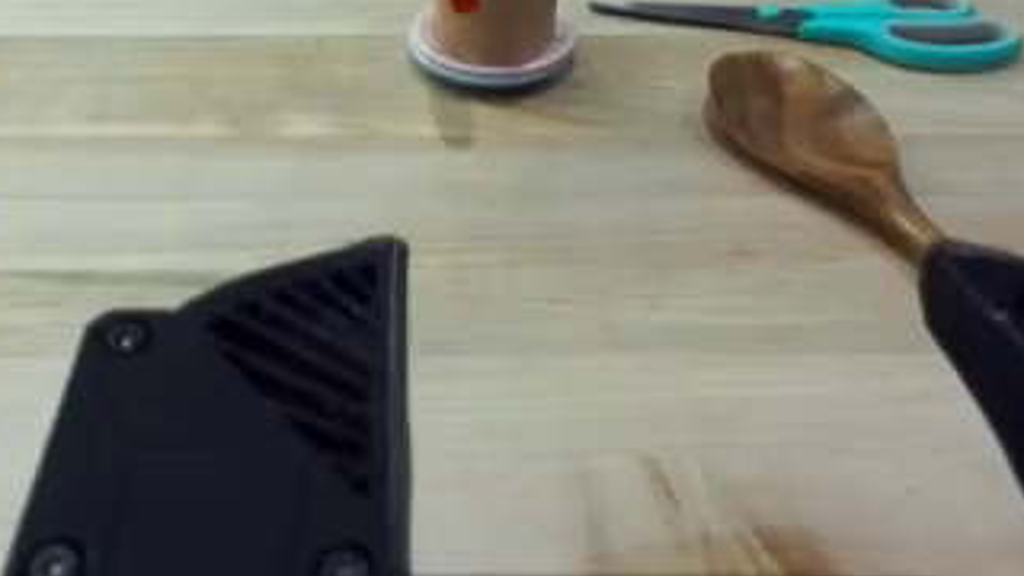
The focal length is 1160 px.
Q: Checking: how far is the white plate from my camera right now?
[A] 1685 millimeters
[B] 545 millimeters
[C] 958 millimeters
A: [B] 545 millimeters
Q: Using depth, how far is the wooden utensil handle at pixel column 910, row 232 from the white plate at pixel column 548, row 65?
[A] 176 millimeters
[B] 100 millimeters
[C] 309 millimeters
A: [A] 176 millimeters
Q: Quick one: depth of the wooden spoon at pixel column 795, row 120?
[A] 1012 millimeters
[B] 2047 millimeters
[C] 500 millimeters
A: [C] 500 millimeters
